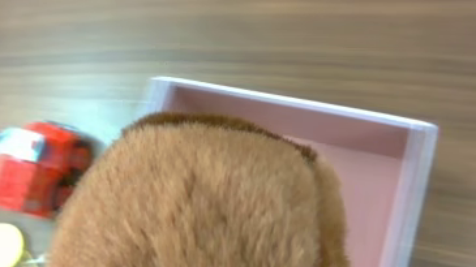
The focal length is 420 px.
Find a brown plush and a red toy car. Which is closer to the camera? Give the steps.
Brown plush: pixel (197, 266), depth ~ 8.4 cm
Red toy car: pixel (41, 160), depth ~ 39.3 cm
Comparison: 8.4 < 39.3
Closer to the camera: brown plush
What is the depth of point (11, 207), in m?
0.385
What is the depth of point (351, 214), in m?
0.347
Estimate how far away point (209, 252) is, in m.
0.085
